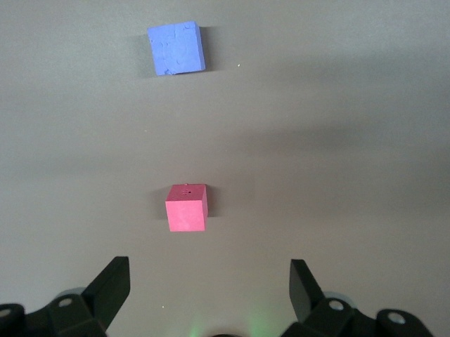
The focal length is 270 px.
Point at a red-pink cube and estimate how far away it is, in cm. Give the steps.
Position in the image: (186, 208)
Edges: (186, 184), (186, 231)
Span in the image = 231 - 184 = 47 px
Physical span ~ 8.1 cm
Depth = focal length * physical span / span in the image = 270 * 8.1 / 47 = 46.5 cm
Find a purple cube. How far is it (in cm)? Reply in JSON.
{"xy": [176, 48], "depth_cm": 34.9}
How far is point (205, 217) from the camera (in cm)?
47.1
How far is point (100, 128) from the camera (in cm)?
45.1
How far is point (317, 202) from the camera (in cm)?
49.8
